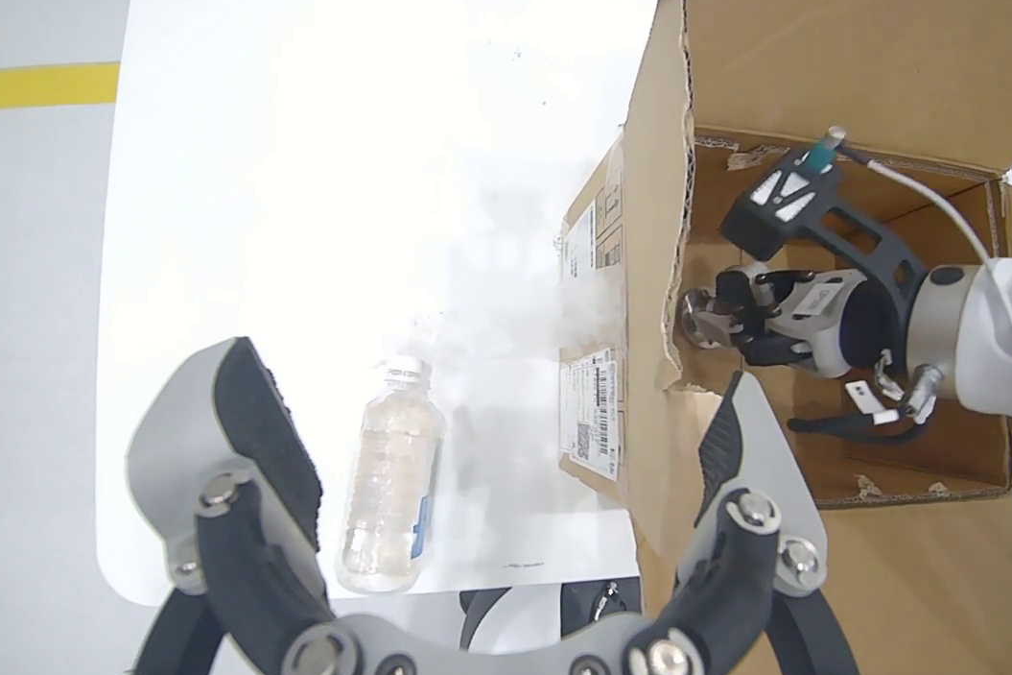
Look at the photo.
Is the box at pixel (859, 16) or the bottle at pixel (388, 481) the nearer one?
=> box
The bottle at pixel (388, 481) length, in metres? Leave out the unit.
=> 0.185
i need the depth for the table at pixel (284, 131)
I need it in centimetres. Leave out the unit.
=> 41.2
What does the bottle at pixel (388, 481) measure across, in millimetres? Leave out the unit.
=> 66
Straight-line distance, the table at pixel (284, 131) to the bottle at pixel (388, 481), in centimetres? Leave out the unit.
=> 32.8
